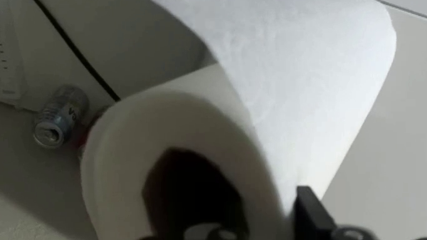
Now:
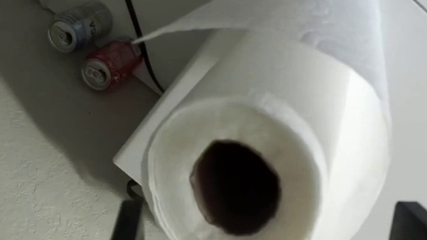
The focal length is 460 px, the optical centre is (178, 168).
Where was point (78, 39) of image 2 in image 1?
[63, 131]
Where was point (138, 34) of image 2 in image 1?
[115, 98]
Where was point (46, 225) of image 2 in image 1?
out of view
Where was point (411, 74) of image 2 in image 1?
[401, 66]
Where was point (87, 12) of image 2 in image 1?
[62, 102]
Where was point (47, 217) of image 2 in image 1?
out of view
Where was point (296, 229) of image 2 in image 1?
out of view
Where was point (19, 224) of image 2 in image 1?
out of view
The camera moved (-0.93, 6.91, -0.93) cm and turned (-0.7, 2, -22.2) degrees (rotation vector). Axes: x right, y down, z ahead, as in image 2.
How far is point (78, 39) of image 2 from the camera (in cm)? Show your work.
Match in image 1: (63, 131)
Lens distortion: small
Corrected for the turn = (63, 131) rotated by (0.7, -2, 22.2) degrees = (70, 81)
Disparity in y = 81 − 39 = 42 px
Pixels from centre = 81 − 168 = -87 px
Depth = (focal length × move down − pixels from centre × move ahead) / disparity = (460 × 6.91 − (-87) × (-0.93)) / 42 = (3178.6 − 80.91) / 42 = 3097.69 / 42 = 73.8 cm
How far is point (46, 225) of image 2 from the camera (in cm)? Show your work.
Match in image 1: out of view, so can't triangulate
Depth by eye ≈ 55.5 cm
